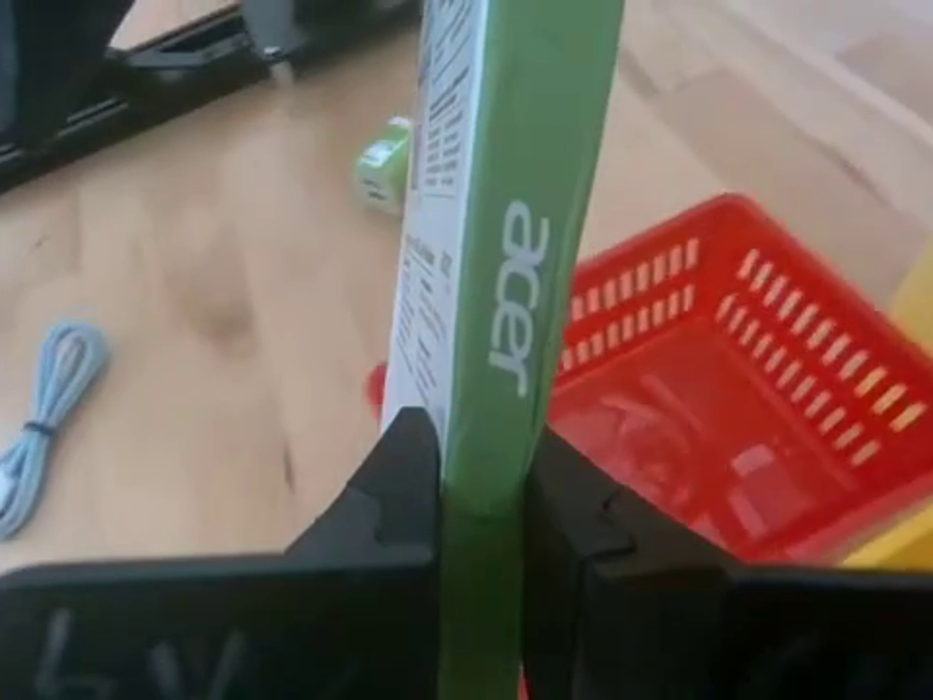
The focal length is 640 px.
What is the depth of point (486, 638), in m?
0.084
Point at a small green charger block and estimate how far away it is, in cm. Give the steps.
Location: (380, 168)
Endpoints: (377, 206), (386, 125)
Size in pixels = √((386 - 377)² + (206 - 125)²) = 81 px
Real size ≈ 4.1 cm
Depth = focal length × real size / size in pixels = 640 × 4.1 / 81 = 32.4 cm
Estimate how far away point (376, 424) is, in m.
0.278
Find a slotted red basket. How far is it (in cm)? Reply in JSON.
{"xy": [751, 399], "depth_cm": 24.6}
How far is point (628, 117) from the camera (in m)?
0.343
